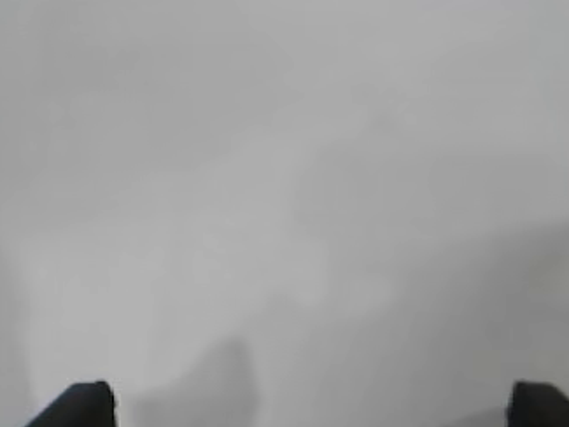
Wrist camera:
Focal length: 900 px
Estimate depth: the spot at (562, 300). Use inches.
It's roughly 11.3 in from the lens.

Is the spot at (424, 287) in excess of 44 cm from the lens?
No.

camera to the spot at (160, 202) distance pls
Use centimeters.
Close to 25.6 cm.

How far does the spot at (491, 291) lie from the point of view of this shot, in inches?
11.0 in or so.

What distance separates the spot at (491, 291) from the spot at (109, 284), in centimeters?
About 11.7 cm apart.

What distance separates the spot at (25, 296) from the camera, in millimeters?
Looks like 240 mm.

